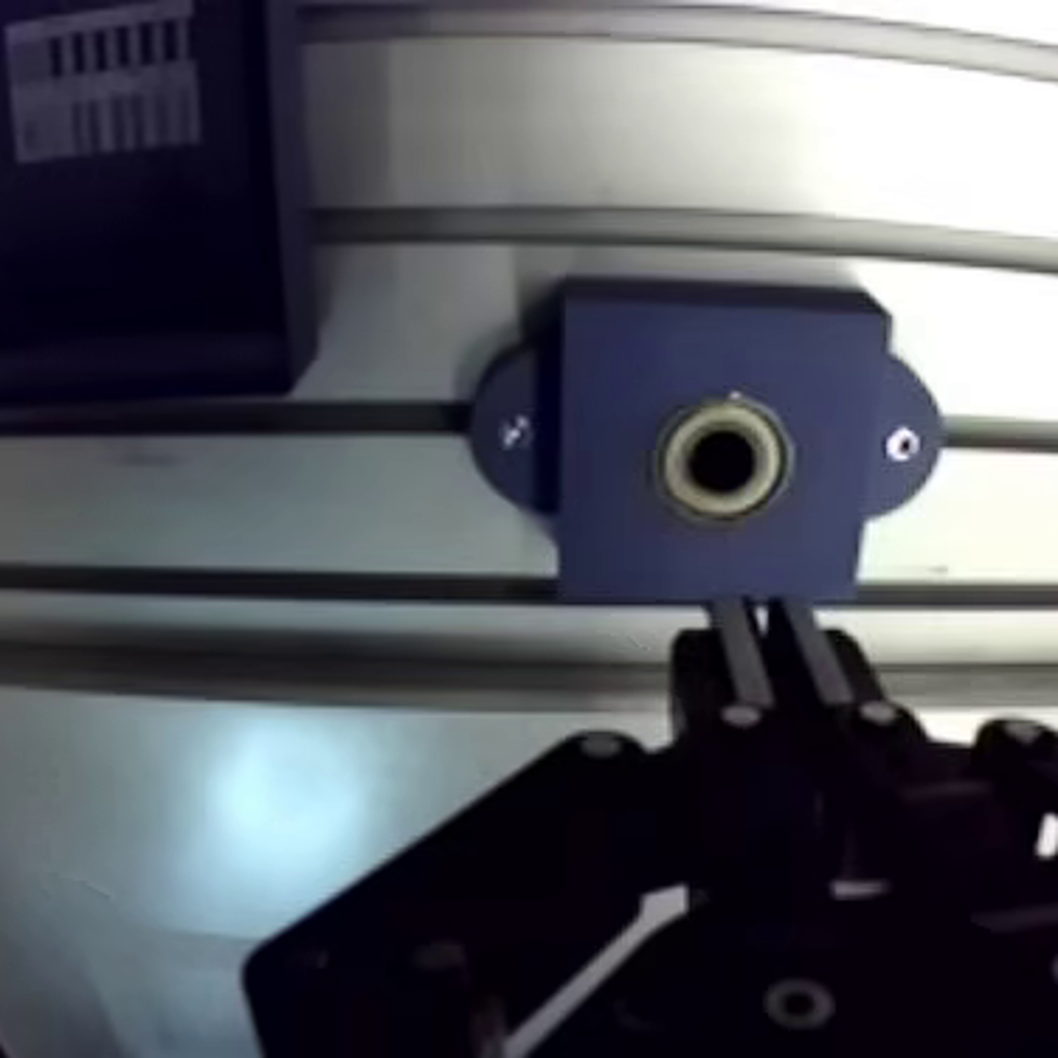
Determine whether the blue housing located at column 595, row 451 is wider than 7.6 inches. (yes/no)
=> No
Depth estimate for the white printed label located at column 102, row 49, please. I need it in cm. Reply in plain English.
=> Along the camera's viewing axis, the white printed label located at column 102, row 49 is 22 centimeters out.
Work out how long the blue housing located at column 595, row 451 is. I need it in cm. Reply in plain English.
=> From one end to the other, the blue housing located at column 595, row 451 is roughly 12 centimeters.
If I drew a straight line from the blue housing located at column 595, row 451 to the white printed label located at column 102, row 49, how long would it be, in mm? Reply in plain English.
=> The estimated distance from the white printed label located at column 102, row 49 to the blue housing located at column 595, row 451 is 153 millimeters.
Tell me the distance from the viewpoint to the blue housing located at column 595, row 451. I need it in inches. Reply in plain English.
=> From the lens, the blue housing located at column 595, row 451 is about 10 inches away.
